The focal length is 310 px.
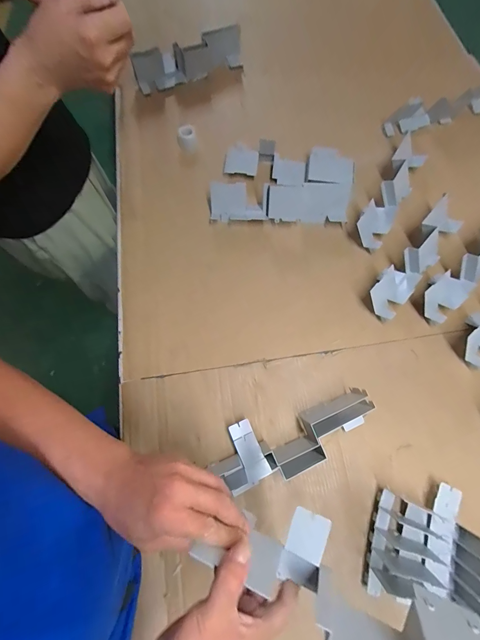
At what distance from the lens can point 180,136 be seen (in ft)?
2.549

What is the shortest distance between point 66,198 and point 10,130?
0.209 m

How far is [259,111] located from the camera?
120.7cm

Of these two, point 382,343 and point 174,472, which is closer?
point 174,472

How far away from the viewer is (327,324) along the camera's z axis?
0.661 m

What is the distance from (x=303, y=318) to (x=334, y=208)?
29.3 centimetres

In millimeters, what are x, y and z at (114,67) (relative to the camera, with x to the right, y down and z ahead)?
(-148, -300, 366)

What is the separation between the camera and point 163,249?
0.827 meters

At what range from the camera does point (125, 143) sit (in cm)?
76.1

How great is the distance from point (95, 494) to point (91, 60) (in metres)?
0.455

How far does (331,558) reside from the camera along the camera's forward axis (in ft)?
1.741

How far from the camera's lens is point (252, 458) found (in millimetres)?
553

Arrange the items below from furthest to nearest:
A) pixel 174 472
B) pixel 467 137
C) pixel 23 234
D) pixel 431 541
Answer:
pixel 467 137
pixel 23 234
pixel 431 541
pixel 174 472

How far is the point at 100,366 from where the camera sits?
4.655 feet

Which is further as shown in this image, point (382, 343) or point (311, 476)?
point (382, 343)

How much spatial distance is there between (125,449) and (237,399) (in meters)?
0.295

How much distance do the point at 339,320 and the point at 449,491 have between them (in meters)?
0.352

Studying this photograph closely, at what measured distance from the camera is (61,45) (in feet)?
1.022

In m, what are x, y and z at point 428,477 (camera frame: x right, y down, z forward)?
(0.339, 0.281, 0.546)

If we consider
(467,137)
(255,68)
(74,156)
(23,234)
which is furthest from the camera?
(255,68)

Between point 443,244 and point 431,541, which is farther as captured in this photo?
point 443,244

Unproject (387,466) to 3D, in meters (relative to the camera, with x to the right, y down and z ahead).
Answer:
(0.270, 0.267, 0.560)

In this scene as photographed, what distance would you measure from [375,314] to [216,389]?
0.365m
